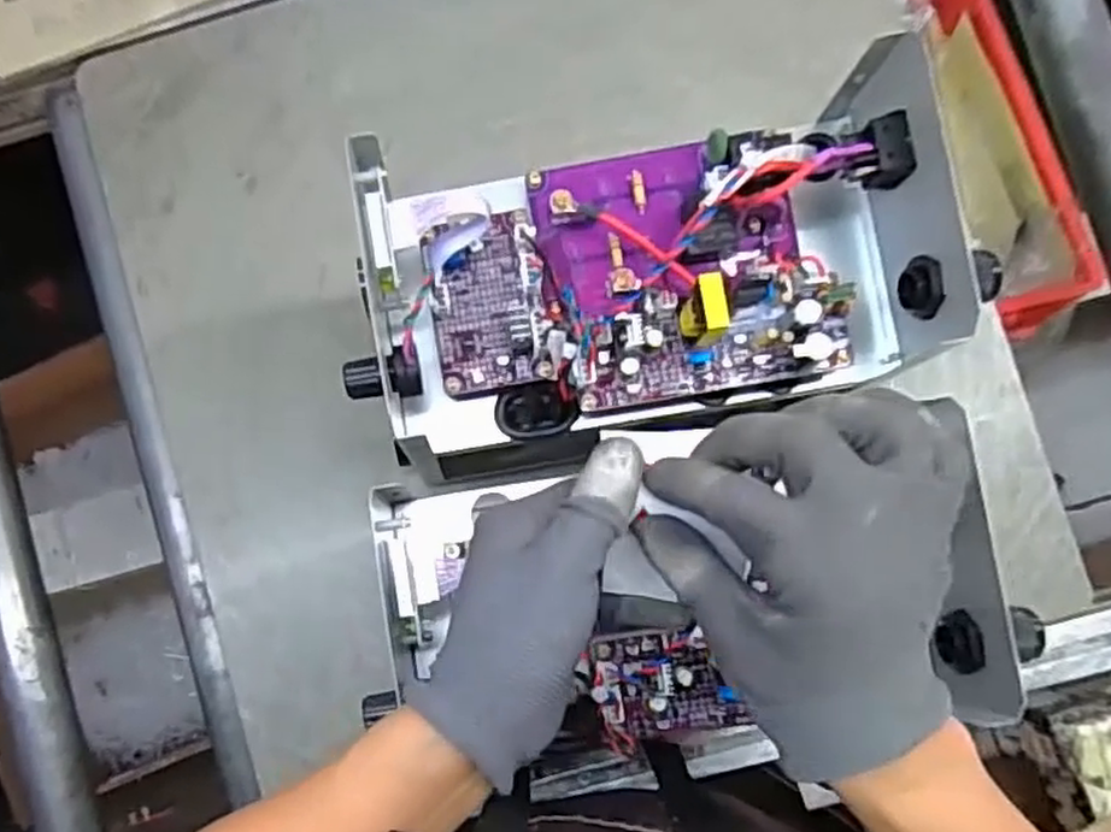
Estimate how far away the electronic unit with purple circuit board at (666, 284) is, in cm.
44.8
